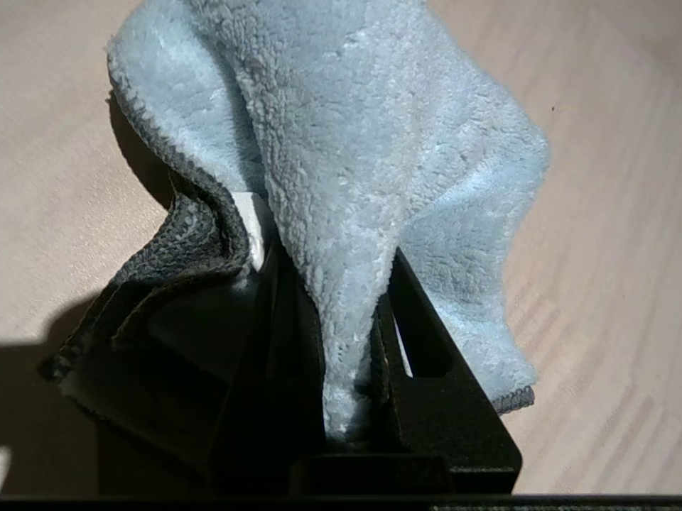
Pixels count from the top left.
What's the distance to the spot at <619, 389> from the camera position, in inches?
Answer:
I'd say 6.9 in.
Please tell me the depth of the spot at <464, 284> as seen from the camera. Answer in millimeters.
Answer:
That's 140 mm.
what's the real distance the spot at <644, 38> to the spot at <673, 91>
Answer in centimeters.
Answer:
I get 2.7 cm.
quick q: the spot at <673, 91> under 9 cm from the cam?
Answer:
no
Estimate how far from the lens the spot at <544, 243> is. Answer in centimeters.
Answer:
The camera is 17.7 cm from the spot at <544, 243>.
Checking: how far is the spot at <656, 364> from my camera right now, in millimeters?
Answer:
The camera is 184 mm from the spot at <656, 364>.
